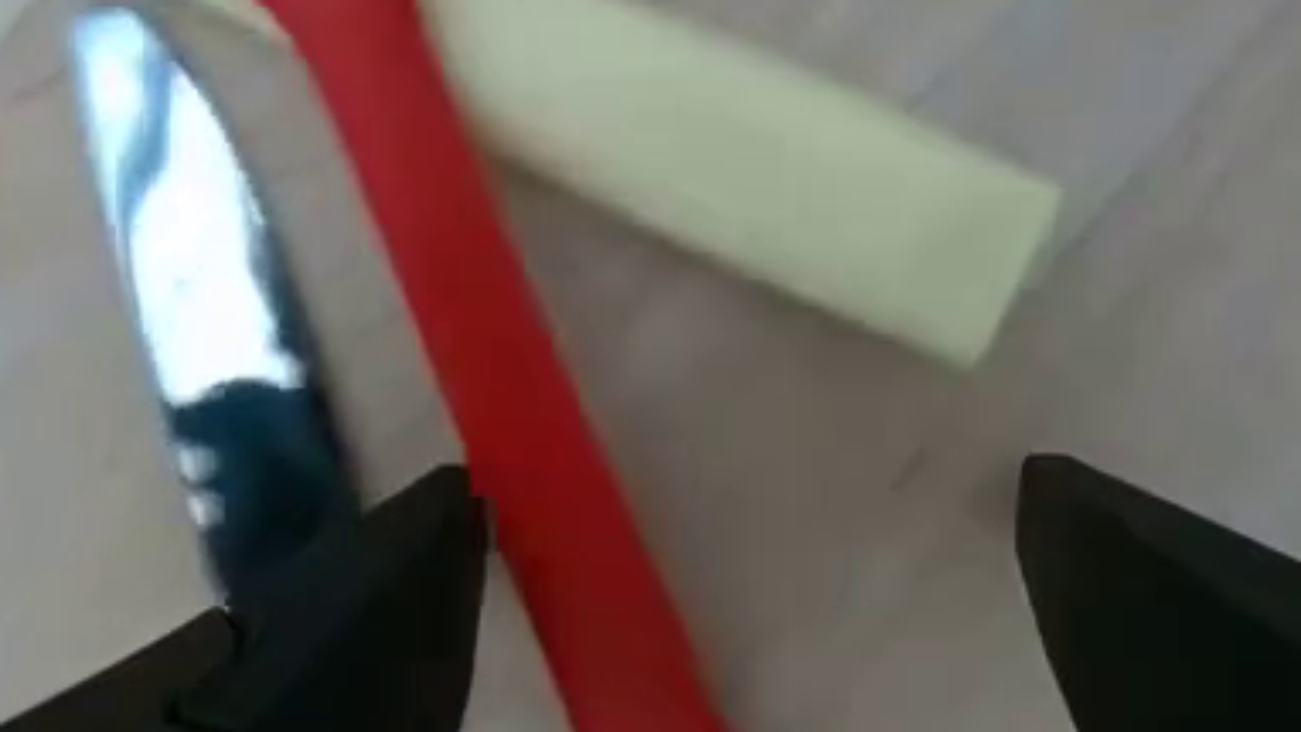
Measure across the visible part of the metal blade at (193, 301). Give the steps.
Real size: about 1.6 cm
Edge pixels: (133, 319), (286, 274)
Size in the image = sqrt((286 - 133)^2 + (319 - 274)^2) = 159 px
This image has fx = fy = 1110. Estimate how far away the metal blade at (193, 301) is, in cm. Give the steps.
Distance from the camera = focal length * real size / size in the image = 1110 * 1.6 / 159 = 11.2 cm
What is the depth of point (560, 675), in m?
0.11
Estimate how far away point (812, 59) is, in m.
0.11
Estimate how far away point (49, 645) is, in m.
0.12
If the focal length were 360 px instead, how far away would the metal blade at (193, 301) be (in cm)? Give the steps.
Distance from the camera = focal length * real size / size in the image = 360 * 1.6 / 159 = 3.6 cm
